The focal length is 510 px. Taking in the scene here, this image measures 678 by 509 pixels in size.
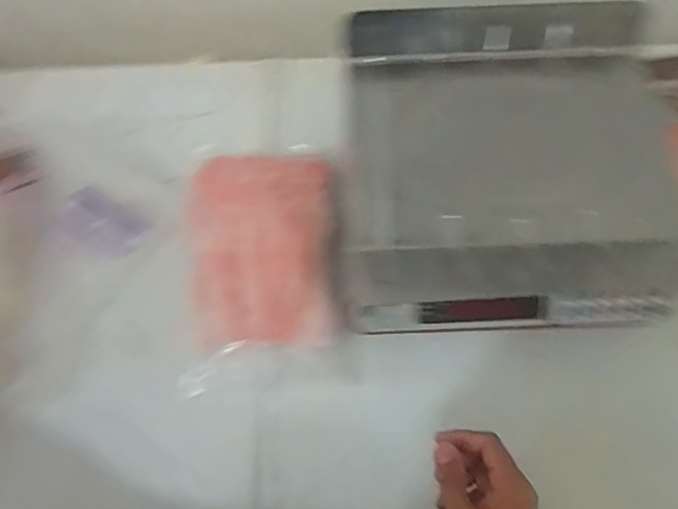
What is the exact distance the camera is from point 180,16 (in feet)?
2.877

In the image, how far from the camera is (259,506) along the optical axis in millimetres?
517

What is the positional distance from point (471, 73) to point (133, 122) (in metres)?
0.453

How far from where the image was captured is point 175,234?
2.022ft

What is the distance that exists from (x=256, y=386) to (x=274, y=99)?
1.342 feet

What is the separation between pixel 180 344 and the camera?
0.562 meters

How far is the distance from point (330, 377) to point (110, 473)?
242mm

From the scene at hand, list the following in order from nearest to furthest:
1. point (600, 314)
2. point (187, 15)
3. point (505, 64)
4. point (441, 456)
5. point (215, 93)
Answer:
point (441, 456) → point (600, 314) → point (505, 64) → point (215, 93) → point (187, 15)

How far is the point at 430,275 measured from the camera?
0.509 metres

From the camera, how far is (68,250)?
2.075ft

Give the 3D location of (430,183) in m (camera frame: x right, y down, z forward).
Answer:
(0.097, -0.075, 0.540)

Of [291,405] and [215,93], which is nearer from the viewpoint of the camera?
[291,405]

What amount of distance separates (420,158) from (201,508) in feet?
1.394

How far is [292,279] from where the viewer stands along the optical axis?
1.853 feet

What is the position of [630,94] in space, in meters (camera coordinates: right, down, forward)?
(0.329, -0.181, 0.563)

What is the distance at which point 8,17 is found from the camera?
0.774m

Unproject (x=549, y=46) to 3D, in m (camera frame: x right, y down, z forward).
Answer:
(0.248, -0.243, 0.591)

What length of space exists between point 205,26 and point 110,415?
0.668 m

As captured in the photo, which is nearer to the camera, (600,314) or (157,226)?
(600,314)

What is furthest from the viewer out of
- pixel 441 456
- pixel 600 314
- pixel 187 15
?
pixel 187 15

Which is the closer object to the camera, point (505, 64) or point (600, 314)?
point (600, 314)

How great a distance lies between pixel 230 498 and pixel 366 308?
0.234 meters

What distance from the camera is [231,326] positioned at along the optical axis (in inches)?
22.14
